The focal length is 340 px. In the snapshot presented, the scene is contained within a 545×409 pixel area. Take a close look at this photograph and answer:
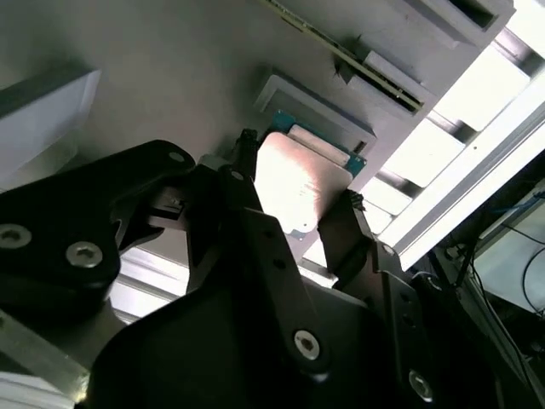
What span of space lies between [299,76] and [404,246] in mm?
130

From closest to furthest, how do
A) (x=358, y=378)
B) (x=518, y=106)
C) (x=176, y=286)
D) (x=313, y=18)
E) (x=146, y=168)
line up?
(x=358, y=378)
(x=146, y=168)
(x=313, y=18)
(x=518, y=106)
(x=176, y=286)

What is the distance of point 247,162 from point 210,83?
5.4cm

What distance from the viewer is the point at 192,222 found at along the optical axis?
4.26 inches

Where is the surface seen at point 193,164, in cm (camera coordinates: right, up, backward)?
(-2.5, 1.2, -10.8)

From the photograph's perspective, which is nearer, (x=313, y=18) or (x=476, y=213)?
(x=313, y=18)

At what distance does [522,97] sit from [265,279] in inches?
6.61

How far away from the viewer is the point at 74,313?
0.062 metres

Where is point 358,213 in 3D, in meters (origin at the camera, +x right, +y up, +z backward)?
(0.036, -0.004, -0.138)

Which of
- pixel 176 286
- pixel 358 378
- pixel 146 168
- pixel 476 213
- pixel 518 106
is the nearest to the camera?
pixel 358 378

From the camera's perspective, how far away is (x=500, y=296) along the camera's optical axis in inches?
50.34

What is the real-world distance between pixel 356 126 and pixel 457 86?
2.15 inches

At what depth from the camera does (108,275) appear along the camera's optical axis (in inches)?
2.49

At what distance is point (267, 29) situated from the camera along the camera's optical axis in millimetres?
142

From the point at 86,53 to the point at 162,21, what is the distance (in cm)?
3.8

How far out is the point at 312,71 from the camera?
0.151 meters

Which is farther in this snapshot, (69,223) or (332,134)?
(332,134)

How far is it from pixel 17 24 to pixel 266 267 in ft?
0.514

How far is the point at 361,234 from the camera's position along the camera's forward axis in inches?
4.98

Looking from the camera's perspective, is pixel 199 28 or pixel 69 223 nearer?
pixel 69 223

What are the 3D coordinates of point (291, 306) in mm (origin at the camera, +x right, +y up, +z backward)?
(4, -21, -69)

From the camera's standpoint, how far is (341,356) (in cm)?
7.0

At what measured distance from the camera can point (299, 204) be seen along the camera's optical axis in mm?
151
